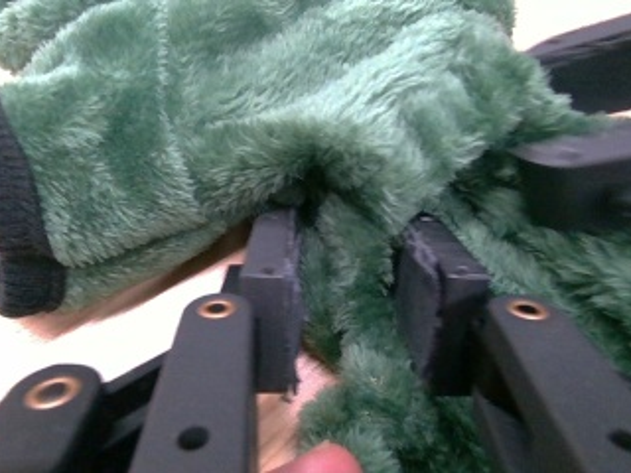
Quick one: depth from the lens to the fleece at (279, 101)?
105 millimeters
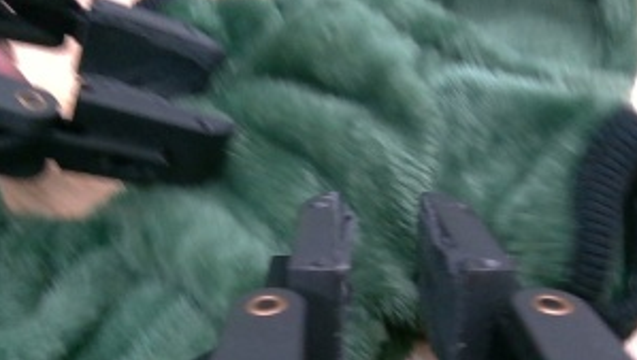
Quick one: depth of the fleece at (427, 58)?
123 millimeters
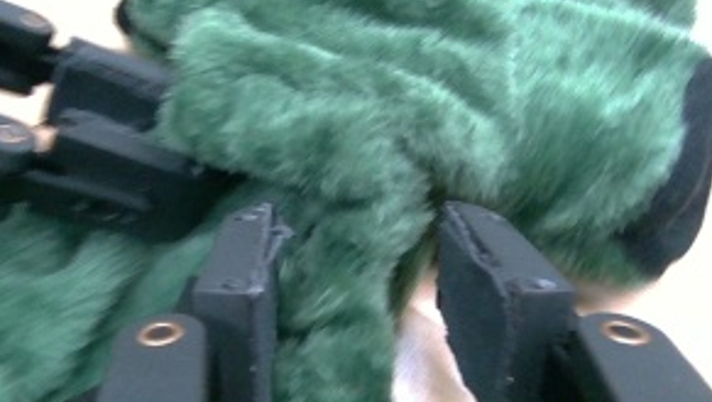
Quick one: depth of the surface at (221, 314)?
69 millimeters
